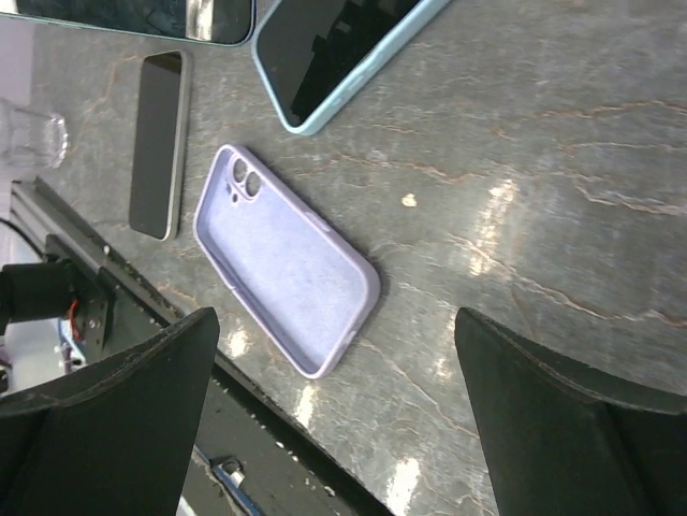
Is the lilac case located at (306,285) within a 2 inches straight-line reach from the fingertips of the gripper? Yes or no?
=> no
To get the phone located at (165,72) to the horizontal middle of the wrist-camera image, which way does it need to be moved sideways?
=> right
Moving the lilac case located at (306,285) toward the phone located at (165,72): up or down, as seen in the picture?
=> up
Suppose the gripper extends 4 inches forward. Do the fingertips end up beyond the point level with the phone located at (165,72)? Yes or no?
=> no
